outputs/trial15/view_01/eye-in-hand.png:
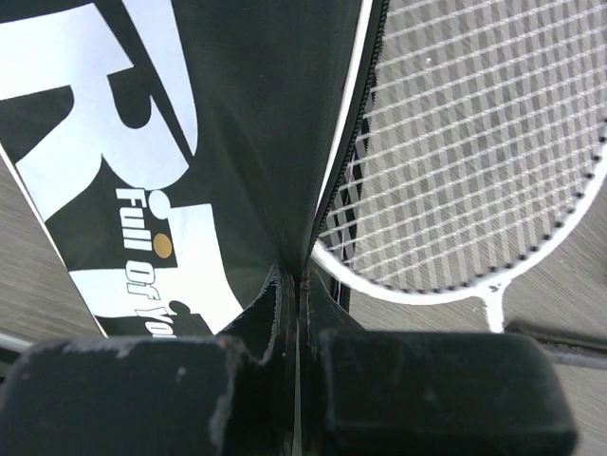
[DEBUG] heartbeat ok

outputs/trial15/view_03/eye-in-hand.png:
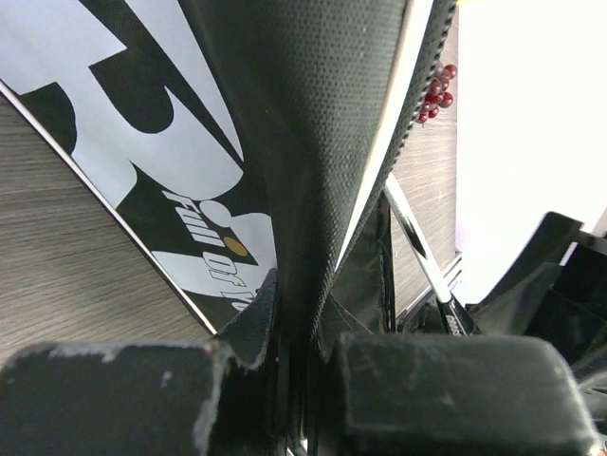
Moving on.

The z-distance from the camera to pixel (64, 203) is 17.3 cm.
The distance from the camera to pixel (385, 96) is 7.7 cm.
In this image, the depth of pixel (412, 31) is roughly 7.1 cm.
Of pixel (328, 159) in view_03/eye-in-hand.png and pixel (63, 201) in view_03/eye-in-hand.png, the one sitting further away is pixel (63, 201) in view_03/eye-in-hand.png.
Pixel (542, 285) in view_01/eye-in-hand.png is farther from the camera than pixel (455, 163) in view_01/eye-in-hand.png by 5.4 cm.
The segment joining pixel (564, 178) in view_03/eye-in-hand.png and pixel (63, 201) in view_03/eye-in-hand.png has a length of 84.4 cm.
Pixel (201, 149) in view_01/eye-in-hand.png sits 17.1 cm from the camera.
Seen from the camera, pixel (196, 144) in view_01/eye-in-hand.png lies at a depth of 17.1 cm.
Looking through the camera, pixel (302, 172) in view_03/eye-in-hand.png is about 8.4 cm away.
